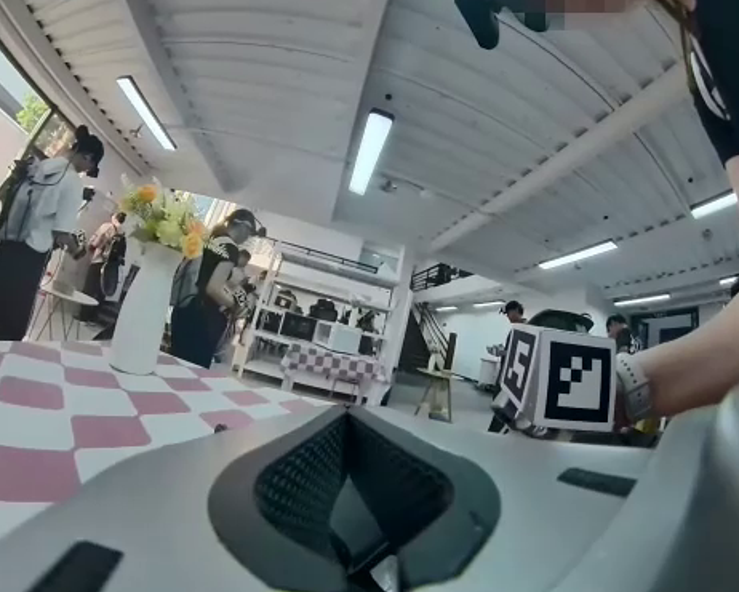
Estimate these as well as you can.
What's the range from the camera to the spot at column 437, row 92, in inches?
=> 62.2 inches
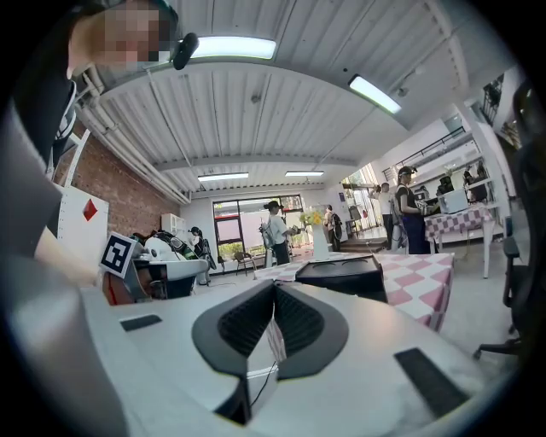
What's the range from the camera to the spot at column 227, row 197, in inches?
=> 181.6 inches
